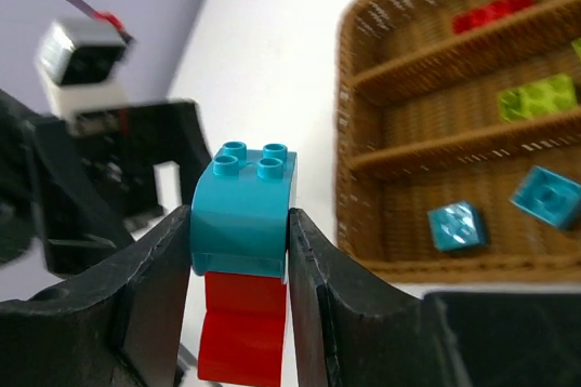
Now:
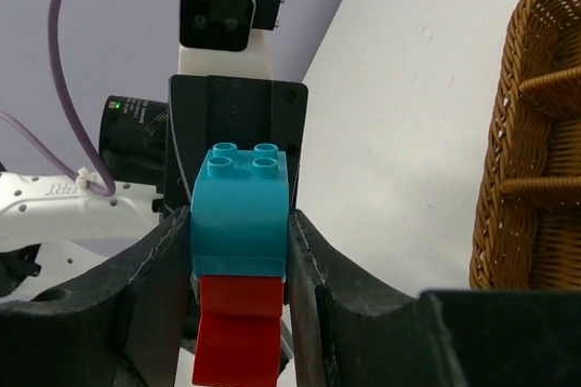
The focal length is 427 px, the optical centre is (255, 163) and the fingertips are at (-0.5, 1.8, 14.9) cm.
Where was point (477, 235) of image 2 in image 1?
[337, 208]
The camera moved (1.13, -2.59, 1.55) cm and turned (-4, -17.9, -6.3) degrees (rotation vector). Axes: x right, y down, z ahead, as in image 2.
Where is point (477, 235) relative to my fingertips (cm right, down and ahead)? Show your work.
Match in image 1: (337, 208)
Lens distortion: small
Without the rotation = (337, 208) rotated by (4, 17.9, 6.3) degrees = (483, 199)
Parallax in y = 199 - 235 = -36 px
Pixels from centre = 199 - 163 = 36 px
Depth = (focal length * move down - pixels from centre * move ahead) / parallax = (427 * (-2.59) - 36 * 1.55) / (-36) = (-1105.93 - 55.8) / (-36) = -1161.73 / (-36) = 32.3 cm
Right of the camera: about 17.0 cm
Down from the camera: about 5.5 cm
Offset = (right, down, depth) - fingertips = (17.0, 5.5, 32.3) - (-0.5, 1.8, 14.9) = (17.5, 3.7, 17.4) cm
Between the fingers? no
